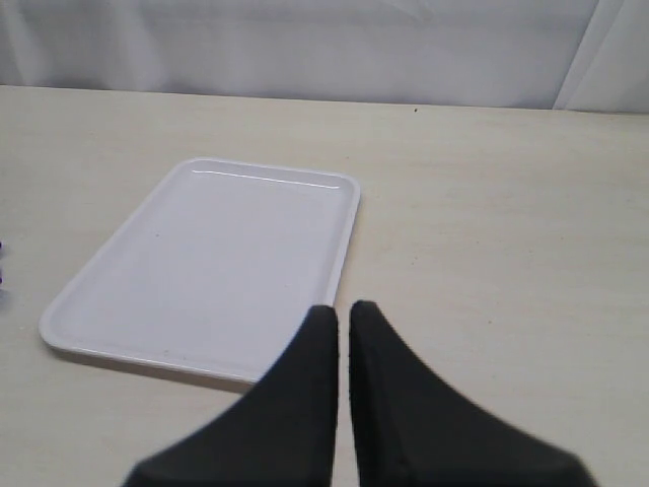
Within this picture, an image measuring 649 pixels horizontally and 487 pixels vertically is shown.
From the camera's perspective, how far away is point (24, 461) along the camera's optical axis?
10.52 inches

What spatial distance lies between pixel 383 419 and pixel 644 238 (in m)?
0.486

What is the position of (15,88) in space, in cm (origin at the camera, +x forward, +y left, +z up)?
(68.0, 41.4, 18.2)

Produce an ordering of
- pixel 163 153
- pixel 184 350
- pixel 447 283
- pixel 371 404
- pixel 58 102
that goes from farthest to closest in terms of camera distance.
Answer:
pixel 58 102 → pixel 163 153 → pixel 447 283 → pixel 184 350 → pixel 371 404

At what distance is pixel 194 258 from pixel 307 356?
335 millimetres

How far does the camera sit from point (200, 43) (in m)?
0.651

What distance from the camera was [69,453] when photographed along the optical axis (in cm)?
27.3

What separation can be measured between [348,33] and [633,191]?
37.3cm

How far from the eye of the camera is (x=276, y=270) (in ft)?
1.311

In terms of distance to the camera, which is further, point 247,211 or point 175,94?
point 175,94

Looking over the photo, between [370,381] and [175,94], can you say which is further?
[175,94]

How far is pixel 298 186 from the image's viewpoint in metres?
0.500

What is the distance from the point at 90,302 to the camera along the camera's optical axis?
1.189 feet

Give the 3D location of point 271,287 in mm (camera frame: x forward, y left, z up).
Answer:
(383, 40, -49)

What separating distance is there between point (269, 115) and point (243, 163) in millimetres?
146

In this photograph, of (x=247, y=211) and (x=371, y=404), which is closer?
(x=371, y=404)

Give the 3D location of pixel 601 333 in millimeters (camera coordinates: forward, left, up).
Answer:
(369, -204, -80)

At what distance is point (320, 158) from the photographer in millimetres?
555

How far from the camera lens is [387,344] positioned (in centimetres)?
9.4

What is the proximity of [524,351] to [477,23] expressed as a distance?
0.435 m

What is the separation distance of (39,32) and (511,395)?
2.261 feet

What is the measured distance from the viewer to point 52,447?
0.900 feet

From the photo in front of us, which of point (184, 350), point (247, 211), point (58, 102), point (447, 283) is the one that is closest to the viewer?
point (184, 350)
